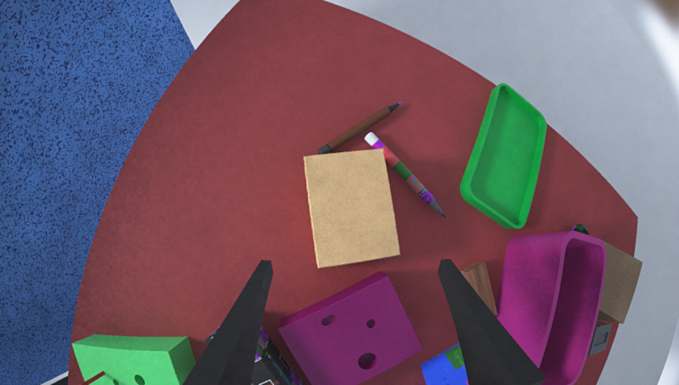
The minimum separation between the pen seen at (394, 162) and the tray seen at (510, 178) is 1.3 inches.
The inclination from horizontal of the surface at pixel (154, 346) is 90°.
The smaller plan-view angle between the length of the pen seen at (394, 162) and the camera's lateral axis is 46°.
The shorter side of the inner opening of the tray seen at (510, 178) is 3.4 inches.
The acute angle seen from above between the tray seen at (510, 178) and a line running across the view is 61°.
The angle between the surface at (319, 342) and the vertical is 90°.
